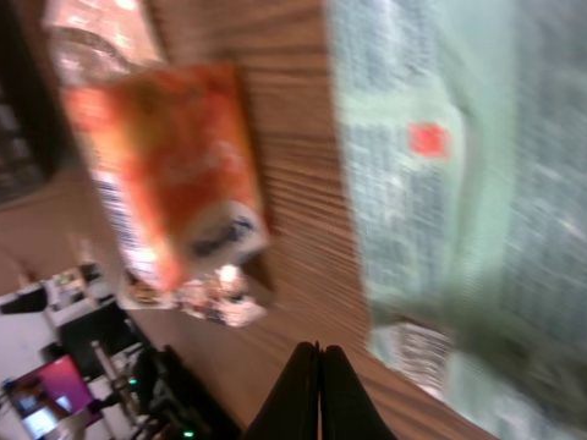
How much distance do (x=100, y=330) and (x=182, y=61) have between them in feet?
14.072

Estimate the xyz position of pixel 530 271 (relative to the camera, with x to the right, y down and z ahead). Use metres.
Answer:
(0.039, 0.009, 0.062)

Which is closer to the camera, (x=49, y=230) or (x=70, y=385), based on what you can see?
(x=49, y=230)

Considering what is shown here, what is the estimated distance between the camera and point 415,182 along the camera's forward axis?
7.1 centimetres

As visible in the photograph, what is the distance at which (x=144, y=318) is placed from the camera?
59.3 cm

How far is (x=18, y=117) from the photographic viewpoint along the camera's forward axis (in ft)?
1.462

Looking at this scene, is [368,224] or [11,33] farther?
[11,33]

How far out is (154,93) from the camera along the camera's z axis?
12.8cm

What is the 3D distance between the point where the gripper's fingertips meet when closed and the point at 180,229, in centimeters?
7.5

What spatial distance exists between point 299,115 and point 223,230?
0.056 metres

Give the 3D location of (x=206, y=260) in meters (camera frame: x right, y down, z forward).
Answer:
(-0.033, 0.016, 0.154)

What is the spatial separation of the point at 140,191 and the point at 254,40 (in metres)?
0.062

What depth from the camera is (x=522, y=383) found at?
2.85 inches

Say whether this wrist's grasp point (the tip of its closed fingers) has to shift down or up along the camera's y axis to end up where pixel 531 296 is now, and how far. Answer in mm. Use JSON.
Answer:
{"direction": "up", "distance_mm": 22}

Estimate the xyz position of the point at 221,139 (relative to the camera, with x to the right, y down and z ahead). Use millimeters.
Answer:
(-25, -29, 146)

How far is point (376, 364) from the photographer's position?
0.148 meters

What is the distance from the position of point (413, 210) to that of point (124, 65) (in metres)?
0.165

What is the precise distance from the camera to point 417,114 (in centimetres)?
6.4

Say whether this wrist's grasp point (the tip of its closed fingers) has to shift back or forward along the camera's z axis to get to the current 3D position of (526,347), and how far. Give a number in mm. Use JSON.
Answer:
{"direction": "back", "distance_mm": 26}

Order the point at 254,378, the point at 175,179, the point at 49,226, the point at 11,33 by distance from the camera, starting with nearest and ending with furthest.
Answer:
the point at 175,179 < the point at 254,378 < the point at 11,33 < the point at 49,226

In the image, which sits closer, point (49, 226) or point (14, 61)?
point (14, 61)

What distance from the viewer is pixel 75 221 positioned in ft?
2.711

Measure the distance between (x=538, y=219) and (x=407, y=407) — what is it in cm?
11.0

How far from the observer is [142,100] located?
0.125 metres

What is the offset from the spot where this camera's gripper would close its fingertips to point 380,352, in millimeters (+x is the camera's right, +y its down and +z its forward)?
(18, 3, 15)

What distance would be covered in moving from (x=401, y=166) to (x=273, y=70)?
2.92 inches

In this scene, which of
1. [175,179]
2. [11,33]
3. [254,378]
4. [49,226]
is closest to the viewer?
[175,179]
